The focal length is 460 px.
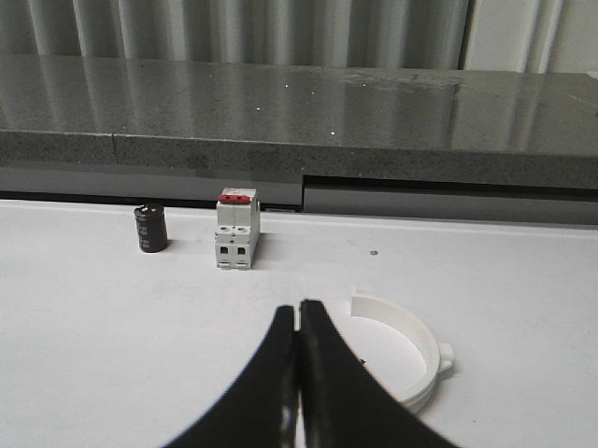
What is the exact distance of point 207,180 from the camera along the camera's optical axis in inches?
23.00

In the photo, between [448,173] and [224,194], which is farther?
[448,173]

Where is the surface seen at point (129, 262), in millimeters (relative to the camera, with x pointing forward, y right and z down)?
(487, -176, 52)

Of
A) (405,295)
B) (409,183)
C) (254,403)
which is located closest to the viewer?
(254,403)

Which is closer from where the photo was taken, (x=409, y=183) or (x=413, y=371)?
(x=413, y=371)

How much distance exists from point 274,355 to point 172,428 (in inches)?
10.31

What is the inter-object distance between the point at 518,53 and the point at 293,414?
3.742ft

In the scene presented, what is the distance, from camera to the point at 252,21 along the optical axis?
3.404 feet

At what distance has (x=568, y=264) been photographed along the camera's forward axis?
50.3cm

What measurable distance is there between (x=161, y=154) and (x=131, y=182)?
0.067 m

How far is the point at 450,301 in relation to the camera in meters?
0.439

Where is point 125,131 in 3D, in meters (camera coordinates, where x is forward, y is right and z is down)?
(0.566, -0.208, -0.101)

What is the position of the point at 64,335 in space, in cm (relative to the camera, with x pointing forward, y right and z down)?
(38.7, -19.3, 10.2)

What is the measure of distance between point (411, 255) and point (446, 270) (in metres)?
0.041

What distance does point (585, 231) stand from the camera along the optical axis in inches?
22.56

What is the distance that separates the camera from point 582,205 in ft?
1.886

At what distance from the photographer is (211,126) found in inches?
23.60

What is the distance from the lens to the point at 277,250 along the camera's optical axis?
0.515 metres

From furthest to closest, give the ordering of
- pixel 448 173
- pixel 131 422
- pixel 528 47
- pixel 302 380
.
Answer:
pixel 528 47, pixel 448 173, pixel 131 422, pixel 302 380

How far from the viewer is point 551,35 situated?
990 millimetres

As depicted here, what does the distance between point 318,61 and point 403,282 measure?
73.6cm

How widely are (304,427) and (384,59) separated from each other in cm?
103.9
